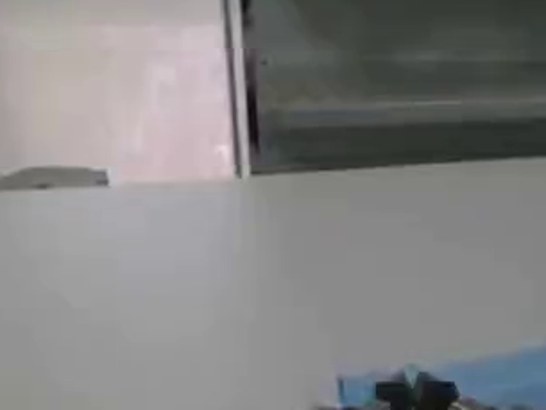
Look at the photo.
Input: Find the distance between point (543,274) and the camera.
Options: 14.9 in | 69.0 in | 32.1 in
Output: 14.9 in
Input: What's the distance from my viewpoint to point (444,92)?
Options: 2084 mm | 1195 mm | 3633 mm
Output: 1195 mm
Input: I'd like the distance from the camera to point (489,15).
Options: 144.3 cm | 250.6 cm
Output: 144.3 cm
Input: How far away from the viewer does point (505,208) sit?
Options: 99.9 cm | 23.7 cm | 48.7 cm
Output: 48.7 cm
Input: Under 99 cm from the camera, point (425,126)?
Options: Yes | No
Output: No
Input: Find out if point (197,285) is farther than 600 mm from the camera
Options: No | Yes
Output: No
